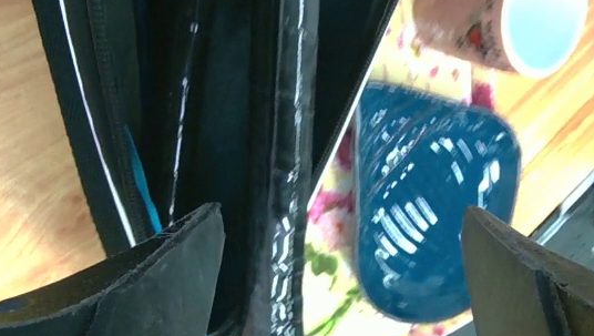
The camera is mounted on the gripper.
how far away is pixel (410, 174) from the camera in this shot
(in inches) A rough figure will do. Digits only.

12

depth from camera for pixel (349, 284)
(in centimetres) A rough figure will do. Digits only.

35

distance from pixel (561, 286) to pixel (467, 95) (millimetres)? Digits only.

293

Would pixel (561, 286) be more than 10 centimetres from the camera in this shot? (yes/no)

No.

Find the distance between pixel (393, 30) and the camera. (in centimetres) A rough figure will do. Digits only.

31

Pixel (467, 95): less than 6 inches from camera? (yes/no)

No.

